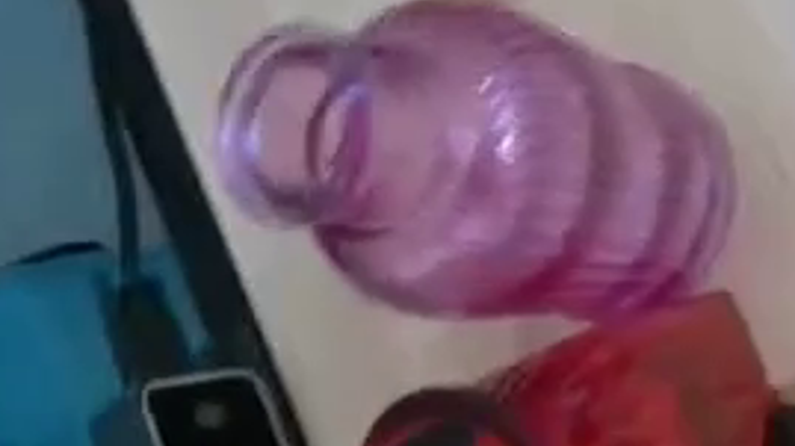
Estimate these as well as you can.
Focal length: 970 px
Operator: What's the minimum gripper opening that fits around the ribbed pink vase?
Robot: 2.2 inches
Operator: Find the distance between the ribbed pink vase and the camera.
Robot: 6.4 inches
